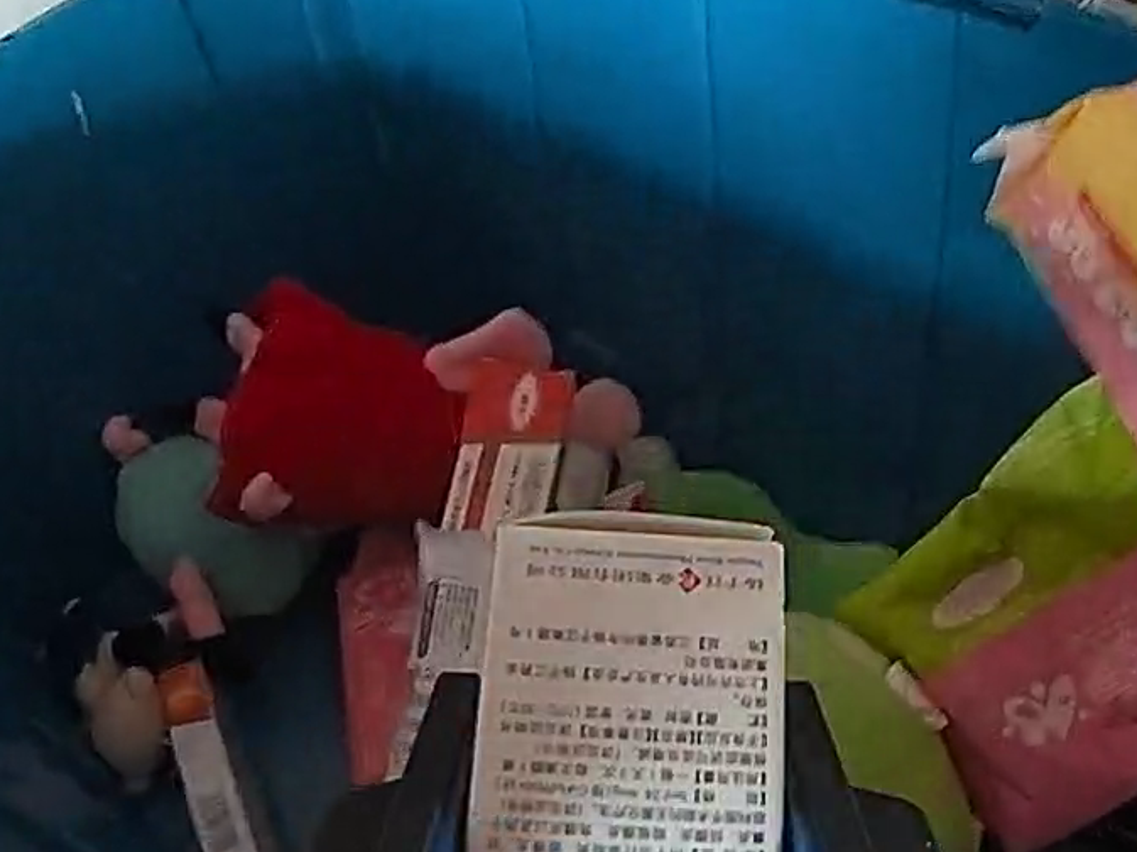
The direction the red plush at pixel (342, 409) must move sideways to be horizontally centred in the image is right.
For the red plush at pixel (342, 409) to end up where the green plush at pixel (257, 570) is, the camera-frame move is 0.056 m left, 0.073 m down and 0.050 m forward.
